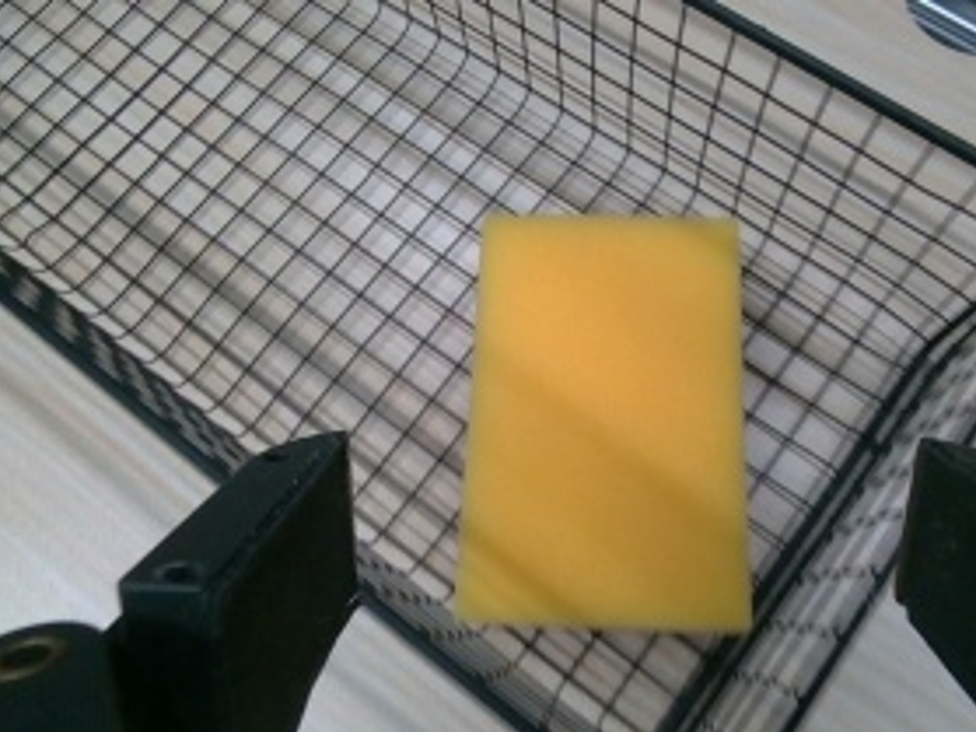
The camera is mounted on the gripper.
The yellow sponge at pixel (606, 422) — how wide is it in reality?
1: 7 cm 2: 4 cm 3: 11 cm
1
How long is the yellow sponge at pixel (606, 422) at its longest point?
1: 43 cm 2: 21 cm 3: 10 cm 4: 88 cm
3
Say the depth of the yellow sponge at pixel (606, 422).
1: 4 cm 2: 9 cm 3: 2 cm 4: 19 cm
4
